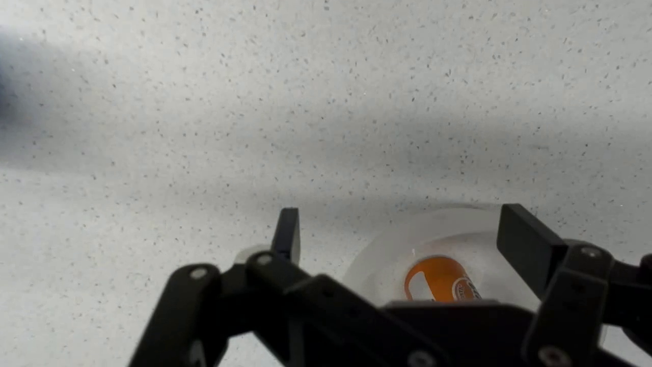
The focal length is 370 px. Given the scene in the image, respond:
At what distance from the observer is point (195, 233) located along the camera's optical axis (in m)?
0.317

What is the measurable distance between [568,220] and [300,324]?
12.71 inches

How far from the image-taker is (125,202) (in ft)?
0.993

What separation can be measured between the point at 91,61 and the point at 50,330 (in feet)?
0.851

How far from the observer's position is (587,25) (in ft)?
0.871

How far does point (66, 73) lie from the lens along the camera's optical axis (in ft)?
0.860

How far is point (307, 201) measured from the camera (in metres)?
0.310

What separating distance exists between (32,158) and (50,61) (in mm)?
78

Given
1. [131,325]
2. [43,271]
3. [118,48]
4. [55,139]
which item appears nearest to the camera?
[118,48]

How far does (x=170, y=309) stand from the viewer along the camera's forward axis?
0.300 ft

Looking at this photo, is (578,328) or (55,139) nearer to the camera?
(578,328)

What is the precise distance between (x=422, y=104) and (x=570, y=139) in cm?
12.7

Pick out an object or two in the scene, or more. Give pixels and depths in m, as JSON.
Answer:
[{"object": "can", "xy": [439, 280], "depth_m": 0.305}]

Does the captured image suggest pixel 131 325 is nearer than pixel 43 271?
No

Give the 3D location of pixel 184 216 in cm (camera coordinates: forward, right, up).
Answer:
(31.0, -12.1, -3.1)

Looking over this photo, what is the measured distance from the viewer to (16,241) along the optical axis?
31.1 centimetres

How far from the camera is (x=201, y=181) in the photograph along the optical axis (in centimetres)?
29.9

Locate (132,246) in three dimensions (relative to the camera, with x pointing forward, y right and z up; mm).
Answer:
(319, -169, -58)
